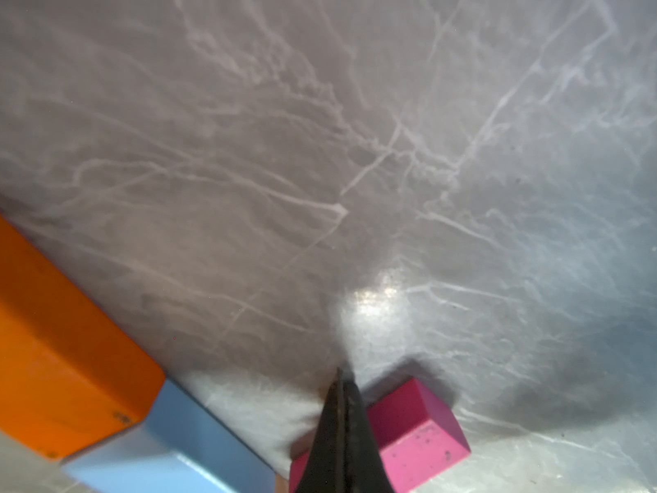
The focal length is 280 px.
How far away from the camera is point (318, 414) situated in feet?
0.328

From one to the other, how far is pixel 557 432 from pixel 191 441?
0.148 meters

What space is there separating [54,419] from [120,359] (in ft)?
0.058

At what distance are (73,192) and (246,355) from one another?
0.186ft

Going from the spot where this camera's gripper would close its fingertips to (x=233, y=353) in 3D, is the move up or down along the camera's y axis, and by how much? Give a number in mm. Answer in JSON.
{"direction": "up", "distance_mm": 19}

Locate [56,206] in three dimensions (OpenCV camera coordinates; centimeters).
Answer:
(-6.0, -0.8, 6.5)

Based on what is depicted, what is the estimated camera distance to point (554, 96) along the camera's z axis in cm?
6.1

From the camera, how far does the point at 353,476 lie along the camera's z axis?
61mm

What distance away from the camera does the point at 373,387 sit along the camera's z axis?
96 mm

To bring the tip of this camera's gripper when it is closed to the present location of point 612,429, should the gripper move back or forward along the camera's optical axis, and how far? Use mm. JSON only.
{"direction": "forward", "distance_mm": 24}

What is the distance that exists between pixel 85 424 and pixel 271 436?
55 millimetres

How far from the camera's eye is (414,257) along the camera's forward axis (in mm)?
76

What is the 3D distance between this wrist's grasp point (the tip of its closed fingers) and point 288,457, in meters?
0.037

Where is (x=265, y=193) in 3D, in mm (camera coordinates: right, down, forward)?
(-15, -12, 66)

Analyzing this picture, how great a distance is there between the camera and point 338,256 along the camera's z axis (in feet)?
0.244

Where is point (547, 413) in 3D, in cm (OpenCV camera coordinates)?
(9.2, 6.6, 11.1)

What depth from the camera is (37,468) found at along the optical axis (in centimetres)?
10.1

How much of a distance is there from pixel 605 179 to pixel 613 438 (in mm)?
131

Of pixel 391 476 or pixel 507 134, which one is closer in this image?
pixel 507 134

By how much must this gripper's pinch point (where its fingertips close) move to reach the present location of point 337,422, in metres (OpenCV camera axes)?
(-0.003, -0.004, -0.020)

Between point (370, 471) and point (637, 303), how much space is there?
10.5 cm

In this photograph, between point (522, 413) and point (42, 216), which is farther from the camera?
point (522, 413)

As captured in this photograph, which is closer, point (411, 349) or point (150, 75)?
point (150, 75)

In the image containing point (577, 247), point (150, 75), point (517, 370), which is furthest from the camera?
point (517, 370)

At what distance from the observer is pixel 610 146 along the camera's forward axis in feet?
0.217

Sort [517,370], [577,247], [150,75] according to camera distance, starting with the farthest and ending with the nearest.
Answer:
[517,370] → [577,247] → [150,75]

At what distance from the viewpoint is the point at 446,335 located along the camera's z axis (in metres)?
0.089
